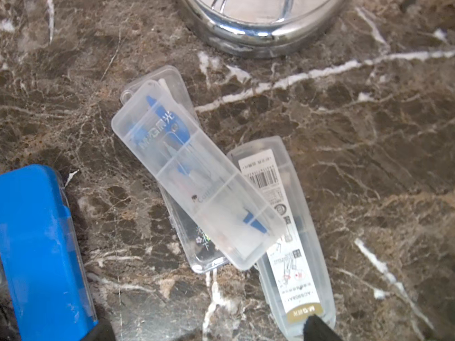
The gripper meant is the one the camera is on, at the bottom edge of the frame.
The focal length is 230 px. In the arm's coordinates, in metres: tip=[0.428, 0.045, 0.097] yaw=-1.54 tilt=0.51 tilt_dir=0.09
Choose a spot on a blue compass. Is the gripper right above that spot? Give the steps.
Blue compass: pixel (192, 172)
Going straight down, the gripper lands at: (212, 275)
Offset right in the image ≈ -0.013 m
Offset up in the image ≈ 0.067 m
Image right, in the arm's axes = (cos(yaw), sin(yaw)) = (cos(-1.54), sin(-1.54)) = (0.031, -1.000)
Image up, in the arm's axes = (-sin(yaw), cos(yaw)) = (1.000, 0.031)
Move = offset right · image right + offset up · image up = -0.013 · (0.031, -1.000) + 0.067 · (1.000, 0.031) = (0.067, 0.015) m
Goal = tip + move = (0.428, 0.045) + (0.067, 0.015) = (0.495, 0.060) m
Distance to move = √(0.067² + 0.015²) = 0.069 m
Lined up (within 0.02 m)? 0.069 ≥ 0.02, so no
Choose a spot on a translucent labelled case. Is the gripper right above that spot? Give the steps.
Translucent labelled case: pixel (289, 243)
Going straight down, the gripper lands at: (212, 275)
Offset right in the image ≈ 0.053 m
Offset up in the image ≈ 0.025 m
Image right, in the arm's axes = (cos(yaw), sin(yaw)) = (cos(-1.54), sin(-1.54)) = (0.031, -1.000)
Image up, in the arm's axes = (-sin(yaw), cos(yaw)) = (1.000, 0.031)
Move = offset right · image right + offset up · image up = 0.053 · (0.031, -1.000) + 0.025 · (1.000, 0.031) = (0.027, -0.052) m
Goal = tip + move = (0.428, 0.045) + (0.027, -0.052) = (0.455, -0.007) m
Distance to move = √(0.027² + (-0.052)²) = 0.059 m
Lined up (within 0.02 m)? 0.059 ≥ 0.02, so no
